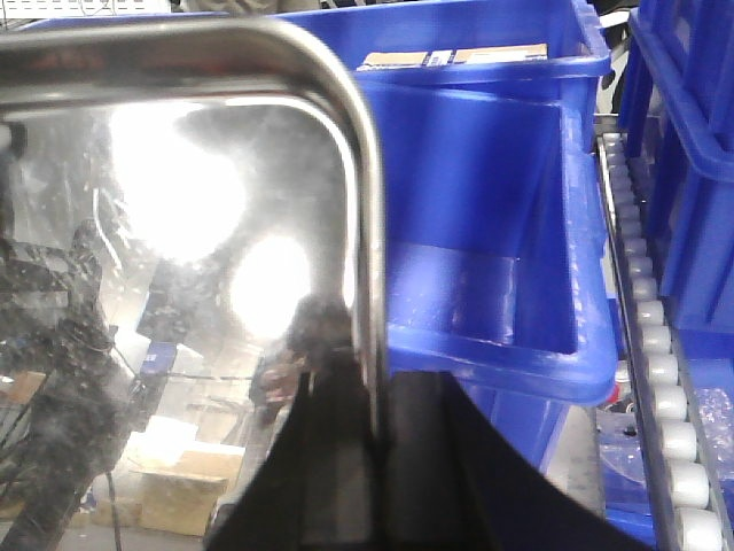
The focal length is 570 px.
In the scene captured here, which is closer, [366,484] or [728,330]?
[366,484]

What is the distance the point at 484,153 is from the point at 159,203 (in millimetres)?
452

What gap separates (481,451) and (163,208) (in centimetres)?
11.8

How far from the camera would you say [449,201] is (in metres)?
0.623

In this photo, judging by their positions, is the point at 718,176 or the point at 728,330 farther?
the point at 728,330

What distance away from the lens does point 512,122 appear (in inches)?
21.21

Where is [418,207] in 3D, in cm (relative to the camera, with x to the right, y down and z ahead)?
(5.9, -5.7, 63.9)

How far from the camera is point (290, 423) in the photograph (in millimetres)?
103

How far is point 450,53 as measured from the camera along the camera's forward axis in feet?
2.610

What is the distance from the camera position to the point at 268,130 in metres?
0.153

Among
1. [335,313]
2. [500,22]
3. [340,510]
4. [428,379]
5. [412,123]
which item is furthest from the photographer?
[500,22]

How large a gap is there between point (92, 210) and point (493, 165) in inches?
18.19

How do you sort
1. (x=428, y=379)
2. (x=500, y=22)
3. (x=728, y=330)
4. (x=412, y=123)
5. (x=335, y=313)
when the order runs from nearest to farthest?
1. (x=428, y=379)
2. (x=335, y=313)
3. (x=728, y=330)
4. (x=412, y=123)
5. (x=500, y=22)

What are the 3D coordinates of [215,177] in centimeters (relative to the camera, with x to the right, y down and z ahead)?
(-4.2, -2.3, 16.0)

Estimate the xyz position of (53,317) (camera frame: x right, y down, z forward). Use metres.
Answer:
(-0.099, 0.019, 0.182)

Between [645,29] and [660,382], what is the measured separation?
1.264 feet

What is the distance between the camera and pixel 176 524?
18.1 cm

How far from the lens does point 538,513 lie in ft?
0.235

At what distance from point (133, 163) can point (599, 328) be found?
0.217 m

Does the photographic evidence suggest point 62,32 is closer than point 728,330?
Yes

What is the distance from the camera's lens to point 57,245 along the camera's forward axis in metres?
0.181

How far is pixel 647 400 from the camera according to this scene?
44.8cm

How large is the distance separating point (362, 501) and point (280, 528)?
0.016 m
